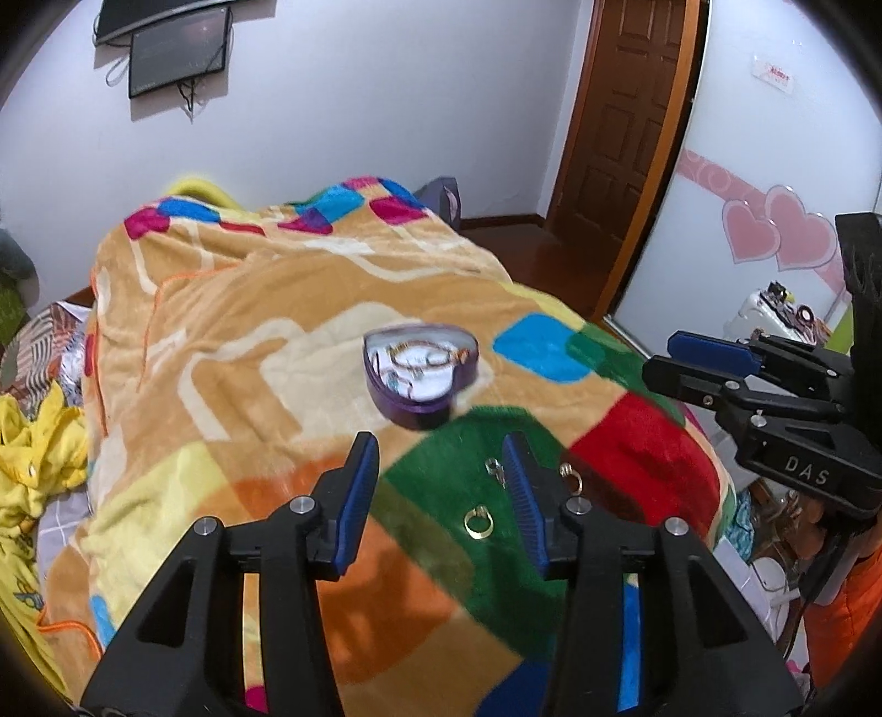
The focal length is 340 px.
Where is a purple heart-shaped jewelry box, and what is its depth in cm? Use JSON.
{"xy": [422, 375], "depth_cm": 26.9}
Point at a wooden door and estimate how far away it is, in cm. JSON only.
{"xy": [623, 138], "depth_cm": 138.5}
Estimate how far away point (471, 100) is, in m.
1.351
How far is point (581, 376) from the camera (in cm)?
31.1
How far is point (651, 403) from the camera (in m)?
0.291
